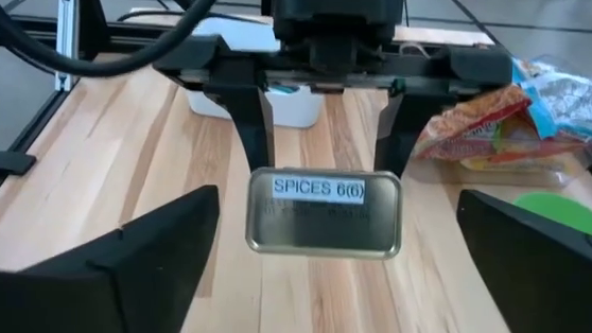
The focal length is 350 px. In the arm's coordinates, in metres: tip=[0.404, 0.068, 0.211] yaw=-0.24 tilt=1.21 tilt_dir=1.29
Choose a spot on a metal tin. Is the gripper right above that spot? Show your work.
Metal tin: at (326, 226)
Spot straight below the gripper: (330, 252)
Offset right in the image ~ -0.002 m
Offset up in the image ~ 0.008 m
Image right, in the arm's axes = (cos(yaw), sin(yaw)) = (cos(-0.24), sin(-0.24)) = (0.971, -0.238)
Image up, in the arm's axes = (-sin(yaw), cos(yaw)) = (0.238, 0.971)
Move = offset right * image right + offset up * image up = -0.002 * (0.971, -0.238) + 0.008 * (0.238, 0.971) = (0.000, 0.008) m
New position = tip + move = (0.404, 0.068) + (0.000, 0.008) = (0.404, 0.076) m
Distance to move = sqrt(0.000**2 + 0.008**2) = 0.008 m
Lined up (within 0.02 m)? 0.008 < 0.02, so yes
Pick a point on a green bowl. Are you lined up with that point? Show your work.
Green bowl: at (553, 206)
Spot straight below the gripper: (330, 252)
Offset right in the image ~ 0.273 m
Offset up in the image ~ 0.165 m
Image right, in the arm's axes = (cos(yaw), sin(yaw)) = (cos(-0.24), sin(-0.24)) = (0.971, -0.238)
Image up, in the arm's axes = (-sin(yaw), cos(yaw)) = (0.238, 0.971)
Move = offset right * image right + offset up * image up = 0.273 * (0.971, -0.238) + 0.165 * (0.238, 0.971) = (0.304, 0.095) m
New position = tip + move = (0.404, 0.068) + (0.304, 0.095) = (0.708, 0.163) m
Distance to move = sqrt(0.304**2 + 0.095**2) = 0.318 m
Lined up (within 0.02 m)? 0.318 >= 0.02, so no
